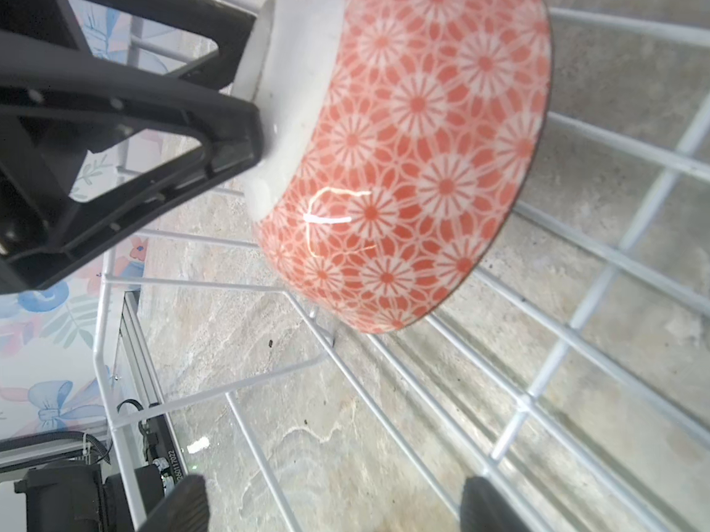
Of pixel (470, 375) and pixel (351, 454), nearest the camera position is pixel (470, 375).
Measured point to point, pixel (351, 454) and pixel (23, 333) are 23 inches apart.
Of pixel (393, 368) and pixel (23, 333), the shallower in depth is pixel (393, 368).
The direct distance between pixel (221, 373) and pixel (277, 42) works out to 12 inches.
Measured from the camera, the farther of pixel (144, 463) and pixel (221, 373) is pixel (144, 463).
Measured point to point, pixel (393, 368) and pixel (470, 375) are 2 inches apart.
The picture puts pixel (277, 42) at a depth of 4 inches.
